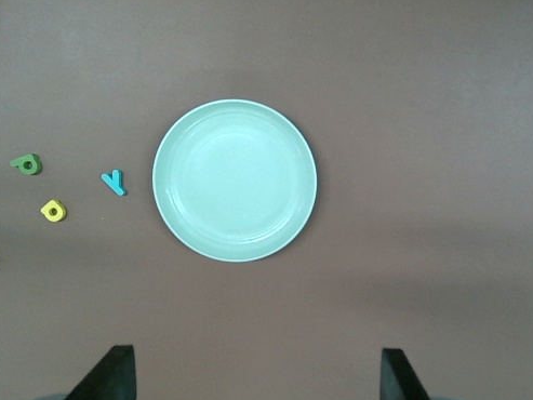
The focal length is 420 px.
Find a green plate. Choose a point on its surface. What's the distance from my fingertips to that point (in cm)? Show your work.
Where the fingertips would meet: at (261, 357), depth ≈ 16.4 cm
Green plate: at (235, 180), depth ≈ 52.5 cm
Forward = object depth - fingertip depth = 52.5 - 16.4 = 36.1 cm
Right of the fingertips ≈ -5.7 cm
Down from the fingertips ≈ -9.1 cm
Distance = sqrt(forward^2 + right^2 + down^2) = sqrt(36.1^2 + (-5.7)^2 + (-9.1)^2) = 37.7 cm
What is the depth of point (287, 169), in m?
0.52
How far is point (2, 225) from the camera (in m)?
0.55
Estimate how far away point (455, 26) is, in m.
0.49
